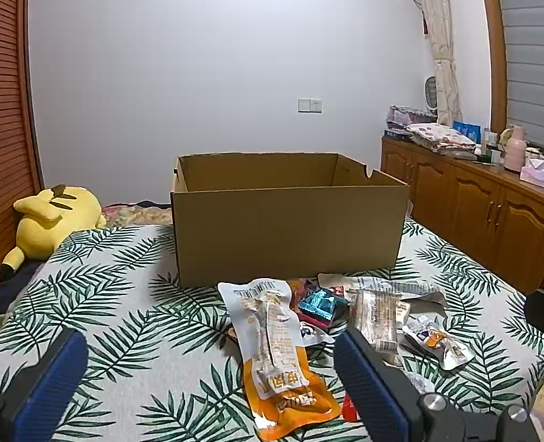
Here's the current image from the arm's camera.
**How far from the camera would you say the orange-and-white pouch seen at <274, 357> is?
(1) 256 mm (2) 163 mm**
1

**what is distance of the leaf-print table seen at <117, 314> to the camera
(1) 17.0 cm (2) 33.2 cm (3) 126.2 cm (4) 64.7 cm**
2

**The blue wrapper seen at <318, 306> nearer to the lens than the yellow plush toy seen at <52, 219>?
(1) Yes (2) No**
1

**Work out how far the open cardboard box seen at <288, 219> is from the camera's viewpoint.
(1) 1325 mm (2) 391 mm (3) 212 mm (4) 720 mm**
2

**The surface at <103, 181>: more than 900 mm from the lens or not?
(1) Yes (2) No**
1

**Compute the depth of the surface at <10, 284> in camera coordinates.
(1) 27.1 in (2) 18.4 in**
1

